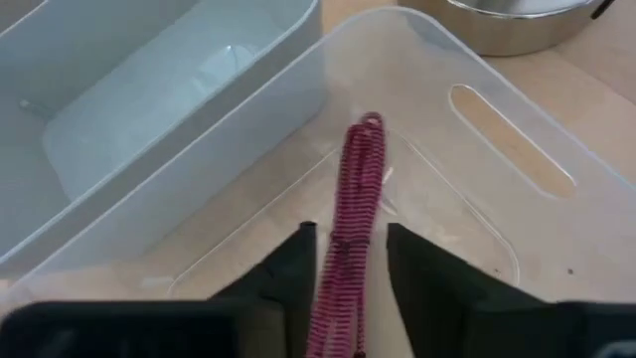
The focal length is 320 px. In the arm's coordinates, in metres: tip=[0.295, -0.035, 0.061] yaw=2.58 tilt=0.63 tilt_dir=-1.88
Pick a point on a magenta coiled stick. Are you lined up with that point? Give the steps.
Magenta coiled stick: at (350, 229)
Where the gripper would land if it went straight down: (358, 242)
Offset right in the picture: about -0.003 m
Offset up in the picture: about 0.006 m
Picture right, in the arm's axes = (cos(yaw), sin(yaw)) = (cos(2.58), sin(2.58)) = (-0.846, 0.533)
Picture up, in the arm's axes = (-sin(yaw), cos(yaw)) = (-0.533, -0.846)
Move = offset right * picture right + offset up * picture up = -0.003 * (-0.846, 0.533) + 0.006 * (-0.533, -0.846) = (-0.001, -0.007) m
Target = tip + move = (0.295, -0.035) + (-0.001, -0.007) = (0.294, -0.042) m
Length of the move = sqrt((-0.001)^2 + (-0.007)^2) = 0.007 m
Lined up (within 0.02 m)? 0.007 < 0.02, so yes
